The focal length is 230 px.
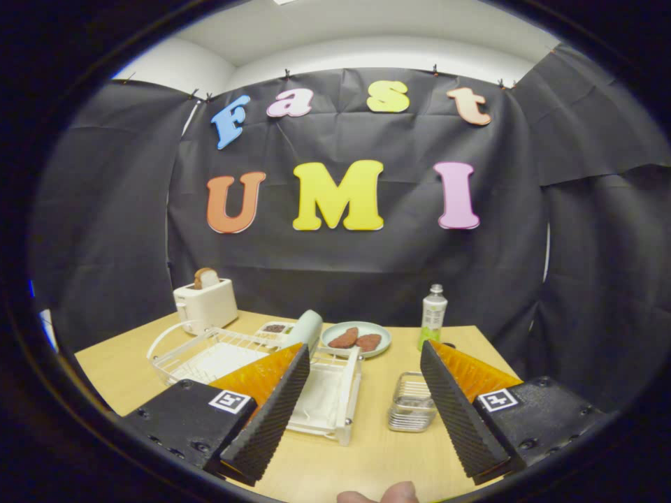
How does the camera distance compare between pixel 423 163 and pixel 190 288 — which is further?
pixel 423 163

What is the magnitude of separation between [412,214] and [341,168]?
0.347 m

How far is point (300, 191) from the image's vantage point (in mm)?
855

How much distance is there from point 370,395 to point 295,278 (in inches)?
23.51

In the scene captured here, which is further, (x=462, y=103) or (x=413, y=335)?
(x=462, y=103)

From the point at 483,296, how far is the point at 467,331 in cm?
22.5

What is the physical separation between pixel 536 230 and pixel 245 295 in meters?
1.290

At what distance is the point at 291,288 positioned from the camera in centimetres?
86.2

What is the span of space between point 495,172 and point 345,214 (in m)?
0.680

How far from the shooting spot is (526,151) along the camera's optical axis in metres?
0.650

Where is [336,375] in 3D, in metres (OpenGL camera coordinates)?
(-0.007, -0.299, -0.408)

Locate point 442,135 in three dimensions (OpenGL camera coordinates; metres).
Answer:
(0.442, 0.594, -0.776)

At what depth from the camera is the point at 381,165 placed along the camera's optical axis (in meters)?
0.815

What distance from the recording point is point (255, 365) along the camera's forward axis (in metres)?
0.108

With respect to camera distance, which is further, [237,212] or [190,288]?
[237,212]

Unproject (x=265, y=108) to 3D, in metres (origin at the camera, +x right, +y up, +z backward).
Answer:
(-0.381, 0.804, -0.852)

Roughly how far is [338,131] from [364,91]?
1.084 ft

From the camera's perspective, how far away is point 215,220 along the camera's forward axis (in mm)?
904

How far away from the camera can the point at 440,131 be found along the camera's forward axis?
30.57 inches

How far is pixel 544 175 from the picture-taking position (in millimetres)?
595

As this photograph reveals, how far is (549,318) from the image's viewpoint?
0.553 meters
